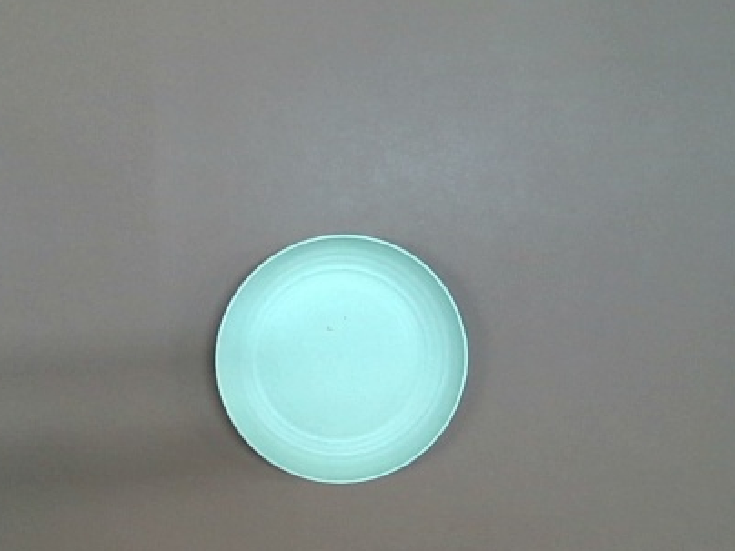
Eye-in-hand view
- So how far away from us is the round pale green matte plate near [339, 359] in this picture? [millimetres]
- The depth is 638 mm.
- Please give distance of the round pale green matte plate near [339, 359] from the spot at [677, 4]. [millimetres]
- The distance is about 431 mm.
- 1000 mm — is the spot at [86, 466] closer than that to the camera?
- yes
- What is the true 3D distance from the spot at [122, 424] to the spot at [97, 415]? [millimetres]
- The distance is about 25 mm.
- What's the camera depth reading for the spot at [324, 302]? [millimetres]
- Its depth is about 635 mm.
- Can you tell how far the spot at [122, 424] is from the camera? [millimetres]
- It's roughly 625 mm from the lens.
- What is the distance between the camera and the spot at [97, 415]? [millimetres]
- Close to 622 mm.
